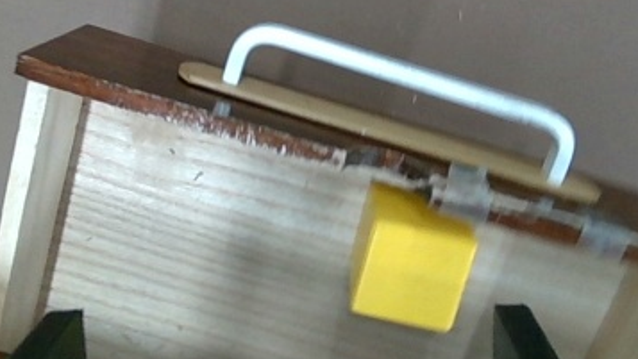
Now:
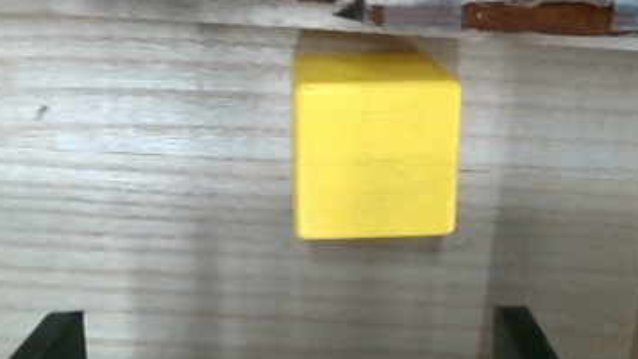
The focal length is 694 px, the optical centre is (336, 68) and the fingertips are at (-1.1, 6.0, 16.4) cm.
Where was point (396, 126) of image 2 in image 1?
[430, 259]
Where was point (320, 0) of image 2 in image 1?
[404, 176]
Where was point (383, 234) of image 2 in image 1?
[405, 322]
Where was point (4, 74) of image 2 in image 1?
[181, 146]
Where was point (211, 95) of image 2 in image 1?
[312, 192]
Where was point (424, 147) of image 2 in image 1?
[445, 276]
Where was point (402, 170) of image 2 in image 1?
[428, 286]
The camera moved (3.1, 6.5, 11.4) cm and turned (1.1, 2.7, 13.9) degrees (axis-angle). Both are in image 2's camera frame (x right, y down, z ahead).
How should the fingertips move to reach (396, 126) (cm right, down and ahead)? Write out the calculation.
Same point in image 1: (430, 259)
Lens distortion: small
Corrected for the turn = (430, 259) rotated by (-1.1, -2.7, -13.9) degrees = (442, 248)
Disparity in y = 248 - 126 = 122 px
Pixels from centre = 248 - 68 = 180 px
Depth = (focal length * move down - pixels from centre * move ahead) / disparity = (694 * 6.5 - 180 * 11.4) / 122 = (4511 - 2052) / 122 = 2459 / 122 = 20.2 cm
Right of the camera = (x - centre x) * depth / focal length = (396 - 336) * 20.2 / 694 = 1.7 cm
Down from the camera = (y - centre y) * depth / focal length = (126 - 68) * 20.2 / 694 = 1.7 cm
Offset = (right, down, depth) - fingertips = (1.7, 1.7, 20.2) - (-1.1, 6.0, 16.4) = (2.8, -4.3, 3.8) cm
If I closed now, would that point be between the fingertips? no
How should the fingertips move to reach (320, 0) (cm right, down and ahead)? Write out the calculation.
Same point in image 1: (404, 176)
Lens distortion: small
Corrected for the turn = (404, 176) rotated by (-1.1, -2.7, -13.9) degrees = (397, 174)
Disparity in y = 174 - 0 = 174 px
Pixels from centre = 174 - 68 = 106 px
Depth = (focal length * move down - pixels from centre * move ahead) / disparity = (694 * 6.5 - 106 * 11.4) / 174 = (4511 - 1208.4) / 174 = 3302.6 / 174 = 19.0 cm
Right of the camera = (x - centre x) * depth / focal length = (320 - 336) * 19.0 / 694 = -0.4 cm
Down from the camera = (y - centre y) * depth / focal length = (0 - 68) * 19.0 / 694 = -1.9 cm
Offset = (right, down, depth) - fingertips = (-0.4, -1.9, 19.0) - (-1.1, 6.0, 16.4) = (0.7, -7.9, 2.6) cm
If I closed now, would that point be between the fingertips? no
